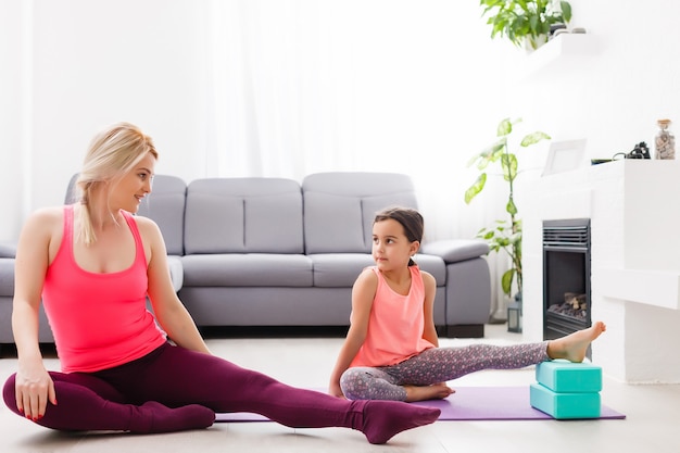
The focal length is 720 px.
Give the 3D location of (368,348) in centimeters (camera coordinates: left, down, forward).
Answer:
(-10, 41, 241)

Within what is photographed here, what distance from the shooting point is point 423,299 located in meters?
2.47

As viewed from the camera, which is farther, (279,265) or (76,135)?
(76,135)

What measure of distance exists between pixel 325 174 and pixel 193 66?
4.21 ft

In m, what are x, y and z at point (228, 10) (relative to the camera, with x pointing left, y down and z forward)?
(0.81, -1.56, 5.18)

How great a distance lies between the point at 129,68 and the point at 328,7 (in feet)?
4.94

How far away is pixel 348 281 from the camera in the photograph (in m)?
4.05

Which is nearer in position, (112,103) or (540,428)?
(540,428)

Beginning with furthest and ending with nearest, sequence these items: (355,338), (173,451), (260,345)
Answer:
(260,345) → (355,338) → (173,451)

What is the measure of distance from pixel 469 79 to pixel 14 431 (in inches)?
160

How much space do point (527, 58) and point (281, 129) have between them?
1788 mm

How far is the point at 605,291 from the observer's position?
2.97 metres

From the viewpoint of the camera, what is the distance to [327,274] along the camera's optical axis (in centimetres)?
405

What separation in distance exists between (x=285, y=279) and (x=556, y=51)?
196cm

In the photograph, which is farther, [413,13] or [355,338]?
[413,13]

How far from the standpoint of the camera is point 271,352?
3539 millimetres

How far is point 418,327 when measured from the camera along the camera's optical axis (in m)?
2.42

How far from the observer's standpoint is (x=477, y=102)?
5242mm

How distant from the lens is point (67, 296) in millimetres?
1923

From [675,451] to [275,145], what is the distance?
3775 millimetres

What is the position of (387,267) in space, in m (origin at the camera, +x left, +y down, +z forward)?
(-0.16, 0.14, 2.43)

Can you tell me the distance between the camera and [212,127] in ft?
17.0

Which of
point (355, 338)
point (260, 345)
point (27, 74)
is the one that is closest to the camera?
point (355, 338)
